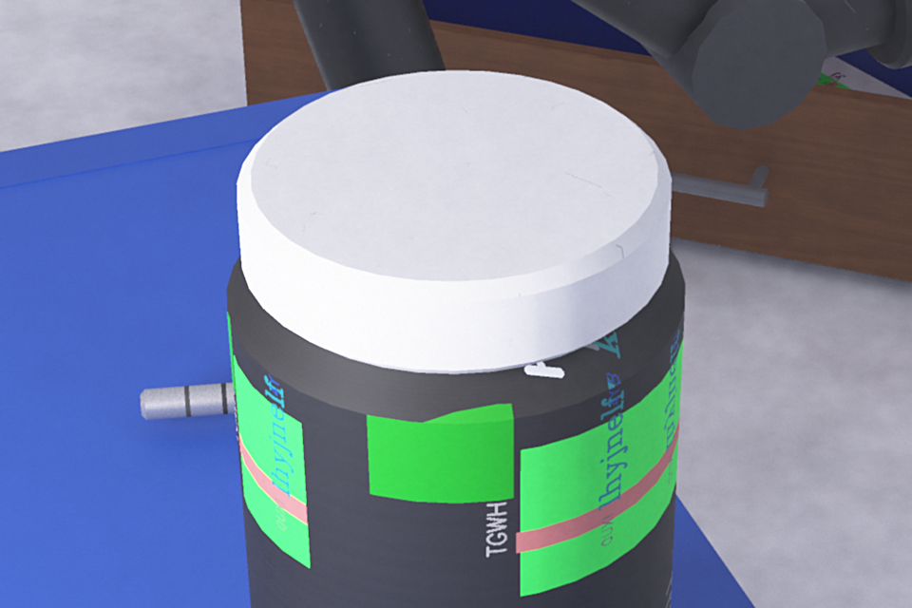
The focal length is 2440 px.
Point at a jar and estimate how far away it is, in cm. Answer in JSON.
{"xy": [457, 351], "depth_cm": 32.6}
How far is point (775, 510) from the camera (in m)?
1.316
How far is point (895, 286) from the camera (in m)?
1.493
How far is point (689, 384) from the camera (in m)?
1.412
